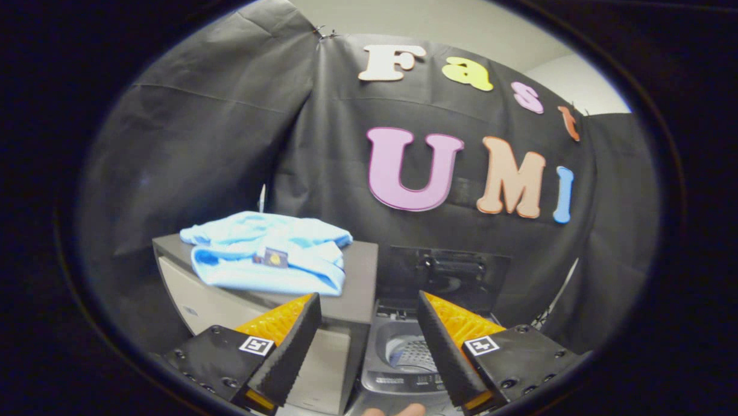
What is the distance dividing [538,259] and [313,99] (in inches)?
46.82

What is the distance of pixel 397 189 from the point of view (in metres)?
0.632

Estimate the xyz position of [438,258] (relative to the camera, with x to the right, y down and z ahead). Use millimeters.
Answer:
(163, 136, 434)

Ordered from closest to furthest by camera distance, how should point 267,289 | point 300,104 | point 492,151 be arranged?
point 267,289
point 492,151
point 300,104

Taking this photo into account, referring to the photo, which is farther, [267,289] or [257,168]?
[257,168]

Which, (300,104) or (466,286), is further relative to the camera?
(300,104)

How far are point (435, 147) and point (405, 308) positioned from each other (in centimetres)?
56.2

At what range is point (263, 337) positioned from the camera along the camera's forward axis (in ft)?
0.224

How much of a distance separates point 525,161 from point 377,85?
2.107ft

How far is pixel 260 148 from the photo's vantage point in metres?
0.548

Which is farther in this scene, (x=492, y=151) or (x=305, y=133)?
(x=305, y=133)

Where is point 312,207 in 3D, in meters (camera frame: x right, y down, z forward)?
(-0.201, -0.004, 0.677)

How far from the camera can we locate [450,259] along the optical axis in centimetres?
43.0

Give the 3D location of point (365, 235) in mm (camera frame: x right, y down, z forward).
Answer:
(-12, 105, 662)

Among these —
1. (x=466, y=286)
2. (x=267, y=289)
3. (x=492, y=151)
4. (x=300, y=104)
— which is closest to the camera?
(x=267, y=289)

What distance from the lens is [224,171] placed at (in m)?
0.448

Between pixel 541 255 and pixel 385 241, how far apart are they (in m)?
0.692

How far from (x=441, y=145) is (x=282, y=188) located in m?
0.582

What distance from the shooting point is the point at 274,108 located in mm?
536

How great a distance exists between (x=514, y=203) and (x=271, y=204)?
89.8cm

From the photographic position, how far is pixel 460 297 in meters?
0.436

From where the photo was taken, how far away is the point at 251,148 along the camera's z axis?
51.4 cm

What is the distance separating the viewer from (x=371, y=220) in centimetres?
65.5
